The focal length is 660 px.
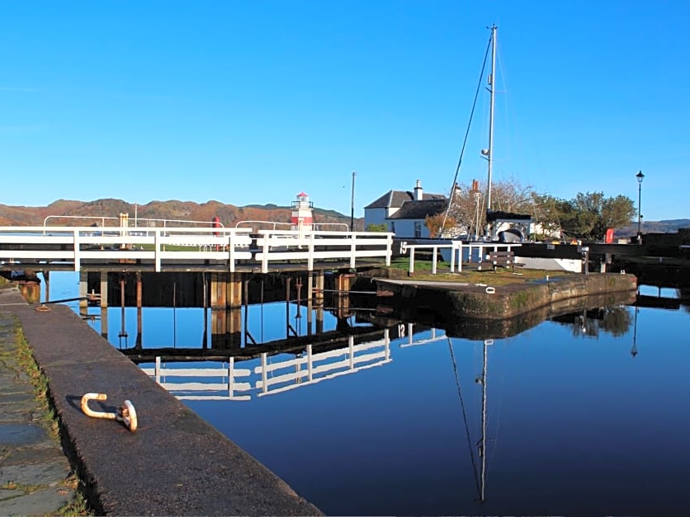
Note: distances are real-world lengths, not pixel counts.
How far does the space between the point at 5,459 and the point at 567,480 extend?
5.22m

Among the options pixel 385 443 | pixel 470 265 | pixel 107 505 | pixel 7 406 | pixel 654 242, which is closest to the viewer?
pixel 107 505

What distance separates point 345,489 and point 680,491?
3.29m

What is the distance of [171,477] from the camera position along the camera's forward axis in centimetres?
438

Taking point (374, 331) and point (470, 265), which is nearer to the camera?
point (374, 331)

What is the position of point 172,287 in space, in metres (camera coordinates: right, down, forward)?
(-6.08, 1.02, 23.19)

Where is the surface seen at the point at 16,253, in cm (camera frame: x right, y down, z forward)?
(-807, -12, 1605)

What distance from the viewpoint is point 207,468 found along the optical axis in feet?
15.1

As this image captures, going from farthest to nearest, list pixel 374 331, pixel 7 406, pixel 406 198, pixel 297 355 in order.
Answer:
1. pixel 406 198
2. pixel 374 331
3. pixel 297 355
4. pixel 7 406

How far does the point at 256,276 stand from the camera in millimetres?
22761

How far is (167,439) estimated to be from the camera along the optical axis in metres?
5.18

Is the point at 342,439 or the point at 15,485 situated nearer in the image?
the point at 15,485

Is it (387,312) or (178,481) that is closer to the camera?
(178,481)

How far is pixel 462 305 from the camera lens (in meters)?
17.7

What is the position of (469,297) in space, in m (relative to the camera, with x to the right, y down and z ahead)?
(3.29, 1.03, 17.60)

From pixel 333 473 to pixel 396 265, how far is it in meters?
20.0

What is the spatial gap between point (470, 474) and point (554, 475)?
862 millimetres

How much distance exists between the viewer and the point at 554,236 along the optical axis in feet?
198

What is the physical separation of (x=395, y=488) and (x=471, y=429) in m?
2.36

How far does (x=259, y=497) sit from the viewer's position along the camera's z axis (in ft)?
13.6

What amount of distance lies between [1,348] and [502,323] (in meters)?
12.4

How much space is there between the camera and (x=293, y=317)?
2083cm

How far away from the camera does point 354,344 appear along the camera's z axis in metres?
15.7
